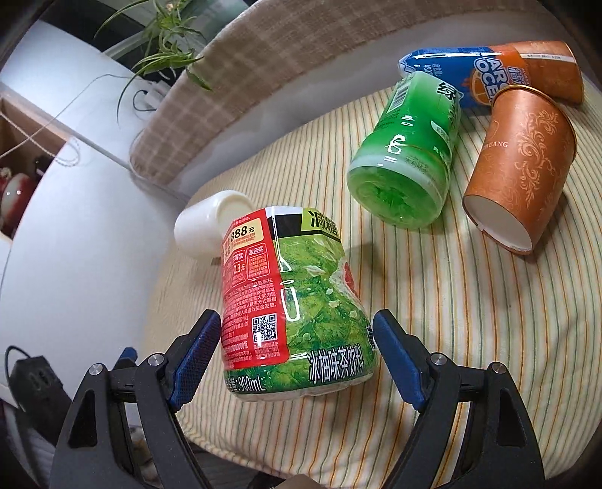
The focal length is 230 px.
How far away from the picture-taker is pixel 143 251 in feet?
1.55

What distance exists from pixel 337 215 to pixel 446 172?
10.5cm

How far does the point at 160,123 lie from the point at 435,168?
0.45m

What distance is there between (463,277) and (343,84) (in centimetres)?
30.2

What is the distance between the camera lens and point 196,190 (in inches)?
20.82

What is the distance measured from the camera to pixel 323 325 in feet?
0.29

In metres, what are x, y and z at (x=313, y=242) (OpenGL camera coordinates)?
(0.009, 0.004, -0.112)

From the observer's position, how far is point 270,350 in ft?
0.28

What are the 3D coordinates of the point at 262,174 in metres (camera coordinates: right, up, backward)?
(-0.048, 0.108, -0.317)

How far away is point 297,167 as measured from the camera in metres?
0.27

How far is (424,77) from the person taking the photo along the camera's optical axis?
11.8 centimetres

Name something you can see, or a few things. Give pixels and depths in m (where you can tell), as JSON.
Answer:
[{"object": "green cup", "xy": [406, 158], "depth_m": 0.104}, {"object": "orange paper cup", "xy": [523, 169]}, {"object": "striped cloth", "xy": [470, 301], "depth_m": 0.106}]

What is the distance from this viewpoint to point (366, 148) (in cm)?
12.2

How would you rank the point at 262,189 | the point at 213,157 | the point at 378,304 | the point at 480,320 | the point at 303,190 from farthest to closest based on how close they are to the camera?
the point at 213,157
the point at 262,189
the point at 303,190
the point at 378,304
the point at 480,320

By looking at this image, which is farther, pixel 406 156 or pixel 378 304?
pixel 378 304

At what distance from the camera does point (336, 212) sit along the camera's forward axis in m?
0.20

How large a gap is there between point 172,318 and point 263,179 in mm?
256

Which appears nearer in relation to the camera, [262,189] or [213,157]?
[262,189]
